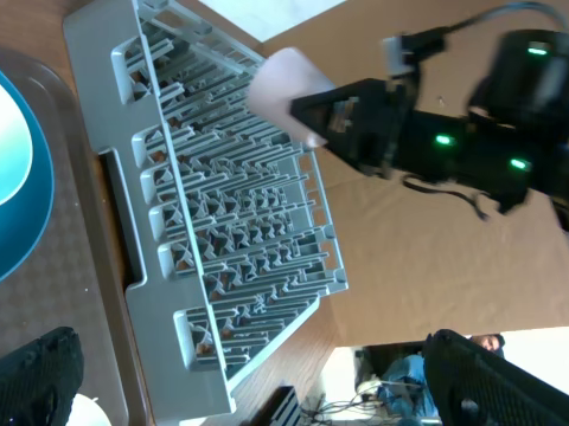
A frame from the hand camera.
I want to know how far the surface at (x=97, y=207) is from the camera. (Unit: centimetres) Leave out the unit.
39.0
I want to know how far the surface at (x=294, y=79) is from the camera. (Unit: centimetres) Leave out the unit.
36.6
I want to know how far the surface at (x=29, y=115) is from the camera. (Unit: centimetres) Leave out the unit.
29.6
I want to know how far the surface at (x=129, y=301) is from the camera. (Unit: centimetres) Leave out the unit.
40.1
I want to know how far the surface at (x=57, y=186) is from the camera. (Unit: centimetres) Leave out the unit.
35.8
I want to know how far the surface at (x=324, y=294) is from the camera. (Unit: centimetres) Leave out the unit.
81.8
